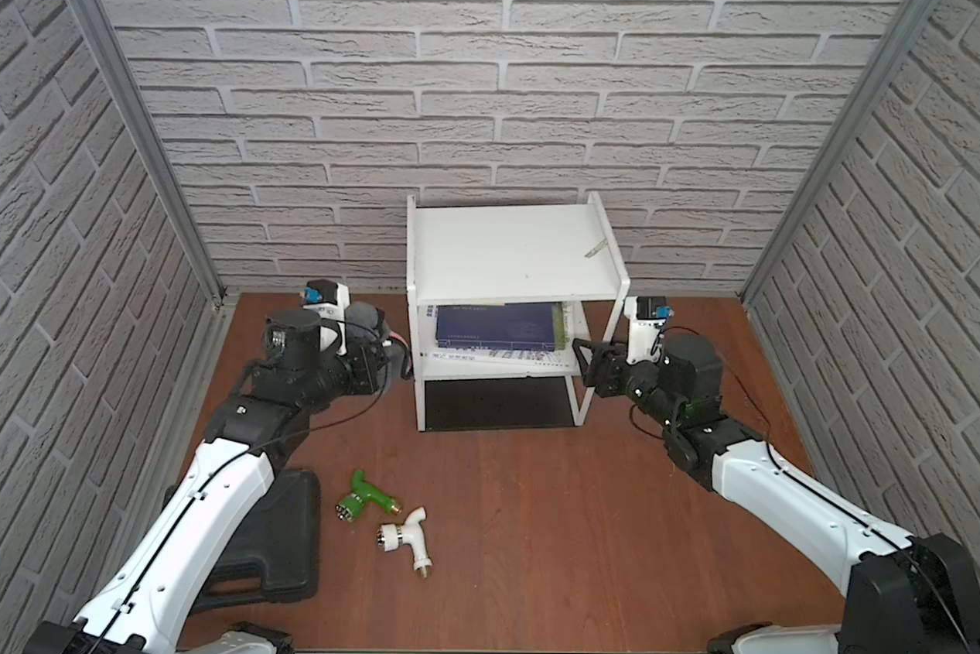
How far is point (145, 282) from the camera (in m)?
0.99
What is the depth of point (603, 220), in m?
0.81
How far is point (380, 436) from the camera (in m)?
1.00
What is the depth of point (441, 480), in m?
0.95
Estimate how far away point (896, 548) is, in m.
0.45
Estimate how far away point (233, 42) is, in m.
0.86
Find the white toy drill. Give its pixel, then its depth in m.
(411, 532), 0.871 m
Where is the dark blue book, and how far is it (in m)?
(503, 327), 0.896 m
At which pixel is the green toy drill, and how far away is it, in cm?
(363, 491), 92.3 cm
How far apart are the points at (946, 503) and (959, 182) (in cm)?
43.5
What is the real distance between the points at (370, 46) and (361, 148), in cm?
18.1
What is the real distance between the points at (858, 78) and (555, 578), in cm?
92.8
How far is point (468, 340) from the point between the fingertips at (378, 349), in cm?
15.8
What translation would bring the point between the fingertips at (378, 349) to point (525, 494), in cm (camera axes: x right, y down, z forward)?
22.6, 24.5, 15.9
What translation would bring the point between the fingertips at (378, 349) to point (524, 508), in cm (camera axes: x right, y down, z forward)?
22.1, 26.3, 13.9
